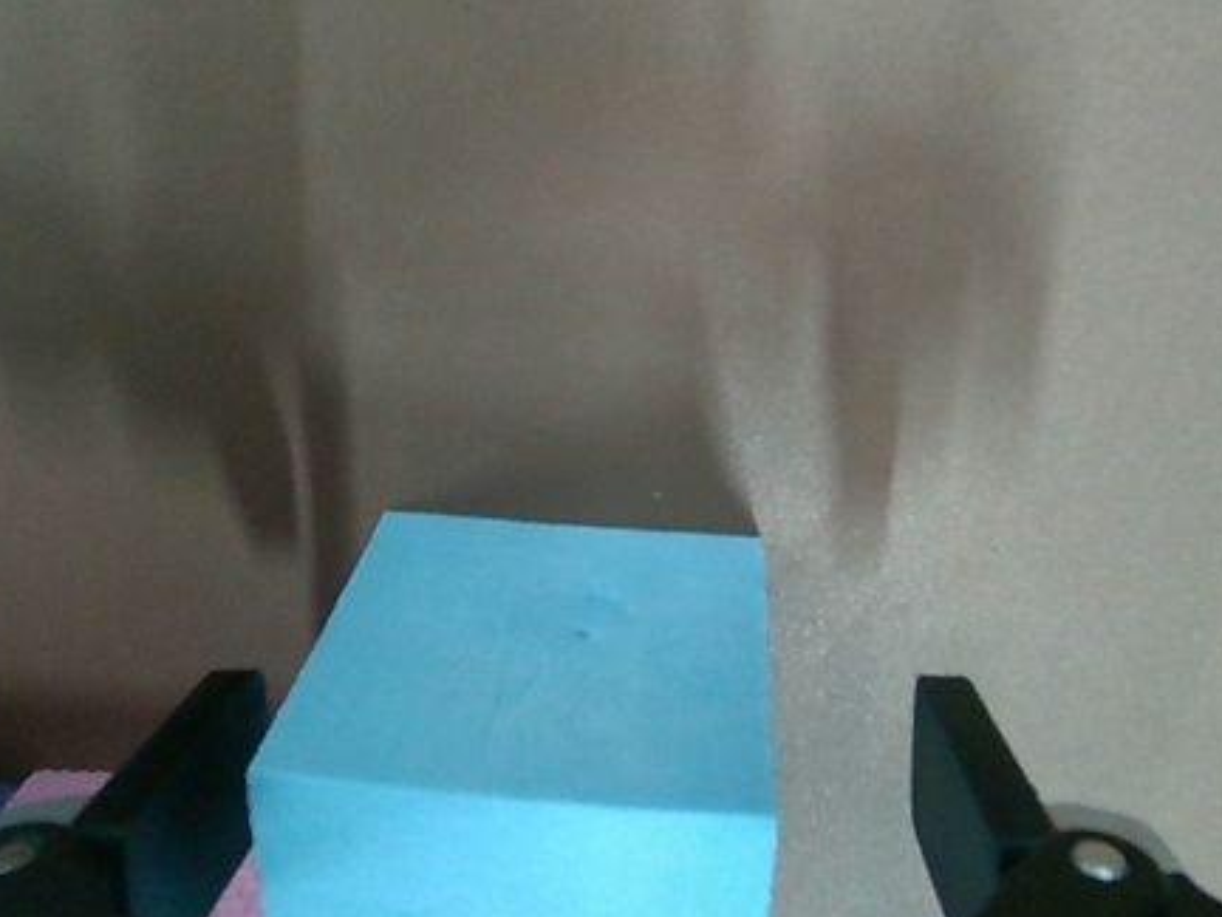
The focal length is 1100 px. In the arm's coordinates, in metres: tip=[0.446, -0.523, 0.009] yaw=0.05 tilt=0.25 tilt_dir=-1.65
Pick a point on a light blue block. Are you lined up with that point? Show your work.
Light blue block: pixel (516, 771)
Where the gripper would land: (590, 738)
Gap right in the picture ≈ -0.004 m
Gap up in the picture ≈ 0.026 m (as if seen from straight overhead; perspective puts the point's pixel below the landing spot)
Picture right, in the arm's axes = (cos(yaw), sin(yaw)) = (cos(0.05), sin(0.05)) = (0.999, 0.050)
Picture up, in the arm's axes = (-sin(yaw), cos(yaw)) = (-0.050, 0.999)
Move = gap right * picture right + gap up * picture up = -0.004 * (0.999, 0.050) + 0.026 * (-0.050, 0.999) = (-0.005, 0.026) m
Target = tip + move = (0.446, -0.523) + (-0.005, 0.026) = (0.441, -0.497) m
Length of the move = sqrt((-0.005)^2 + 0.026^2) = 0.026 m
Lined up (within 0.02 m)? 0.026 >= 0.02, so no
